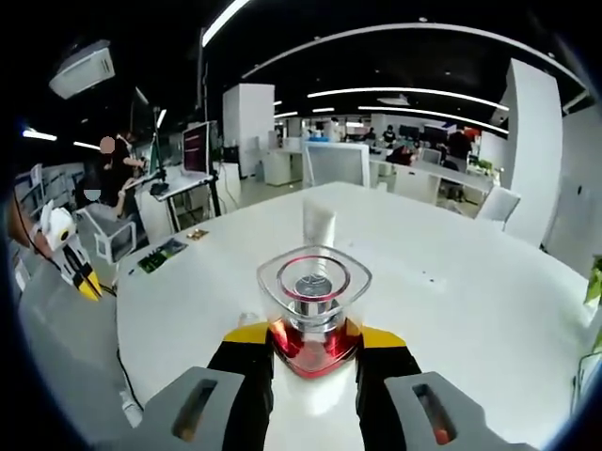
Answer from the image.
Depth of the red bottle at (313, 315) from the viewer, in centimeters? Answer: 7.0 centimeters
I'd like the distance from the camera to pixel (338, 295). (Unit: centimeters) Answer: 7.0 centimeters
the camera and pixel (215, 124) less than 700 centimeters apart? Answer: yes
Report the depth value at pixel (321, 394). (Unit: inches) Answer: 7.6 inches
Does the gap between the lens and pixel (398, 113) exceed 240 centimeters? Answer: yes
